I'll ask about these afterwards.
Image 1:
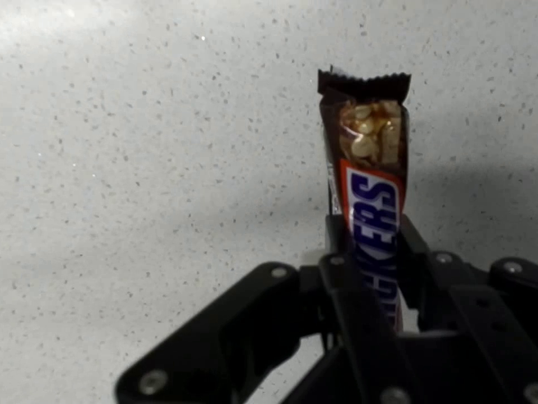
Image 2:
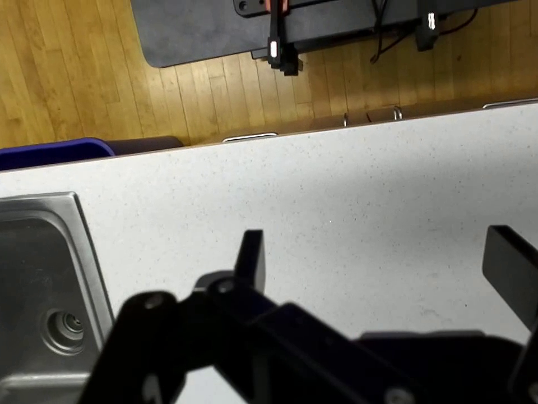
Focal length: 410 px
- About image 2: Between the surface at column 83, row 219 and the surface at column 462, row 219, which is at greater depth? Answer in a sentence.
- Comparing the surface at column 462, row 219 and the surface at column 83, row 219, the more distant object is the surface at column 83, row 219.
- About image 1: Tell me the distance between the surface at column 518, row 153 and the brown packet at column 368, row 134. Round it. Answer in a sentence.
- The surface at column 518, row 153 and the brown packet at column 368, row 134 sit about 6 inches from each other.
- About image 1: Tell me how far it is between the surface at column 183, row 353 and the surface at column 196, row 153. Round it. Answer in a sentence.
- The segment joining the surface at column 183, row 353 and the surface at column 196, row 153 has a length of 7 inches.
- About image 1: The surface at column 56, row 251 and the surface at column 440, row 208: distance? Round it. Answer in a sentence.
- The Euclidean distance from the surface at column 56, row 251 to the surface at column 440, row 208 measures 10 inches.
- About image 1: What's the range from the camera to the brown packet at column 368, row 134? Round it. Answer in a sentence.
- In camera coordinates, the brown packet at column 368, row 134 has a depth of 5 inches.
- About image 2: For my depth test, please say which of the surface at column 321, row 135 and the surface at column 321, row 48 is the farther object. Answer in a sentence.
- Between the surface at column 321, row 135 and the surface at column 321, row 48, the more distant from the lens is the surface at column 321, row 48.
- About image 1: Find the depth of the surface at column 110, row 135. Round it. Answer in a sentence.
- The camera is separated from the surface at column 110, row 135 by 10 inches.
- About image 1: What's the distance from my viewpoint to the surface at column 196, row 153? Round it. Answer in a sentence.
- Looking through the camera, the surface at column 196, row 153 is about 10 inches away.
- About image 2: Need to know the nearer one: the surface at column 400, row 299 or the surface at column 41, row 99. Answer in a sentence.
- Between the surface at column 400, row 299 and the surface at column 41, row 99, the one closer to the camera is the surface at column 400, row 299.
